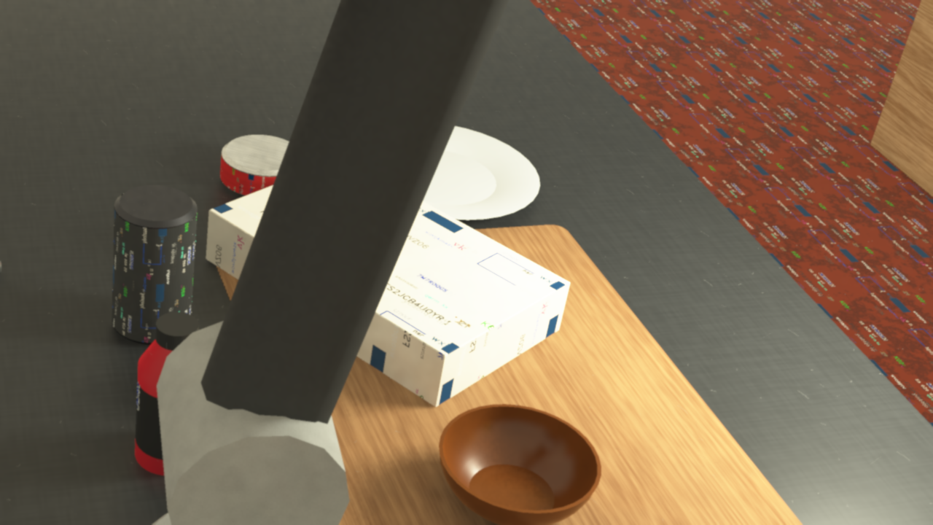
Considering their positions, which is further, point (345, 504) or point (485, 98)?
point (485, 98)

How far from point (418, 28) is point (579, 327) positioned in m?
0.628

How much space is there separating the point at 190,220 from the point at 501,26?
0.882 m

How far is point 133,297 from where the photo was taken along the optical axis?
1.099m

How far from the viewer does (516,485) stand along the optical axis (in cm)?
104.0

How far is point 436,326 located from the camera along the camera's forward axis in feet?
3.671

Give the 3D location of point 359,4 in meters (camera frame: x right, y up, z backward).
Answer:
(-0.054, 0.130, -0.673)

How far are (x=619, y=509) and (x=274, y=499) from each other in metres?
0.351

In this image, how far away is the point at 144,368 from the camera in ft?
3.146

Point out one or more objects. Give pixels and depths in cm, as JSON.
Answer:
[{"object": "bowl", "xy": [518, 464], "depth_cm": 106.0}]

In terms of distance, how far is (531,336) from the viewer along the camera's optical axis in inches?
47.18

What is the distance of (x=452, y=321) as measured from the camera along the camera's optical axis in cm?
112.8

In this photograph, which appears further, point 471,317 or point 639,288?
point 639,288

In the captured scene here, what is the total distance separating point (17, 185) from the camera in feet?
4.296

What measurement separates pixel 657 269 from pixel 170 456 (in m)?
0.695

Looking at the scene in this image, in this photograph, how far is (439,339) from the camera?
1.103 metres

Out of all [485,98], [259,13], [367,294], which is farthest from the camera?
[259,13]

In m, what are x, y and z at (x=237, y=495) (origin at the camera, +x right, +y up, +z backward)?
(-0.133, -0.135, -0.776)
